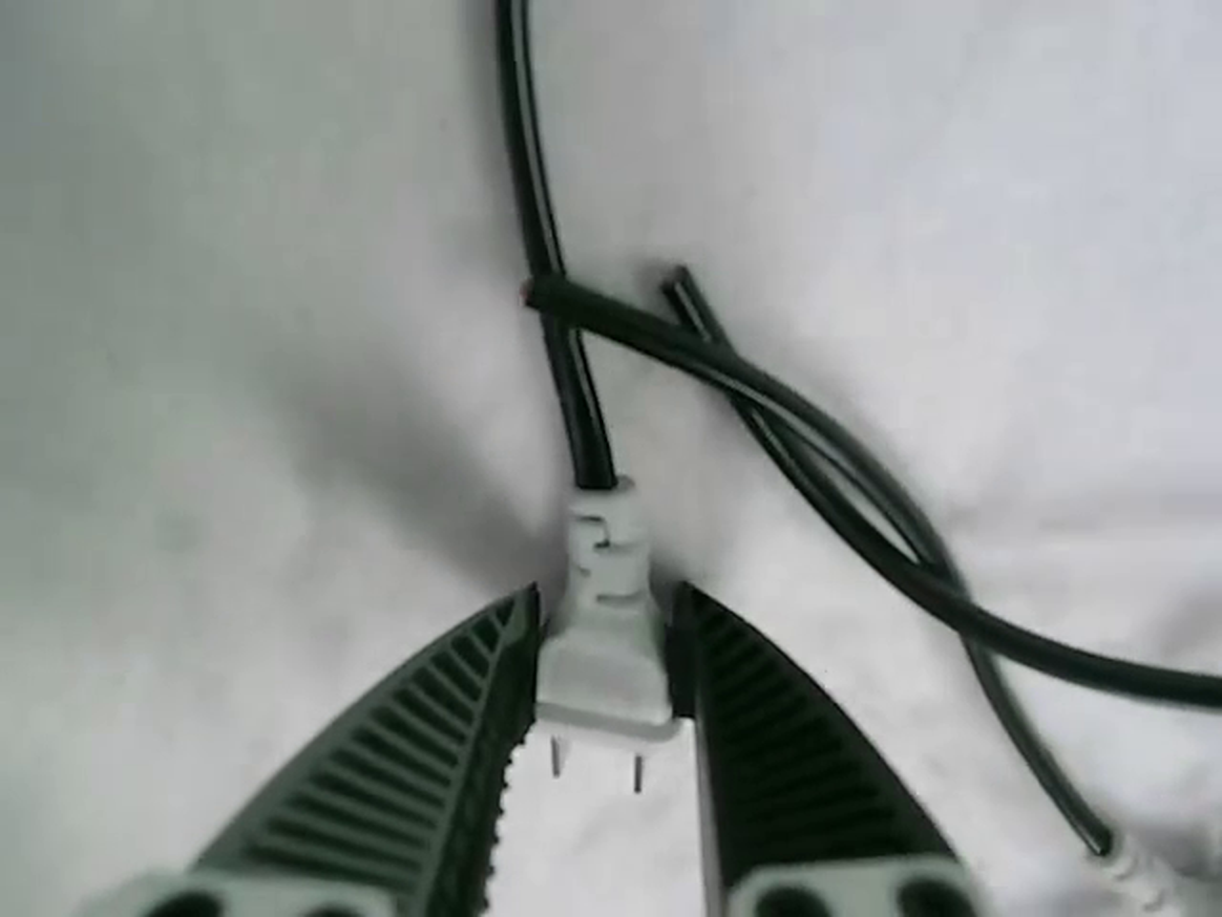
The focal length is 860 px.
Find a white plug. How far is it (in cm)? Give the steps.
Location: (604, 686)
Opposite edges: (573, 495), (611, 744)
Apparent size = √((611 − 573)² + (744 − 495)²) = 252 px
Physical size ≈ 3.6 cm
Depth = focal length × physical size ÷ apparent size = 860 × 3.6 ÷ 252 = 12.3 cm
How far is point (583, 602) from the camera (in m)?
0.121
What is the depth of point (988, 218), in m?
0.101
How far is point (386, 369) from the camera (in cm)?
11.4
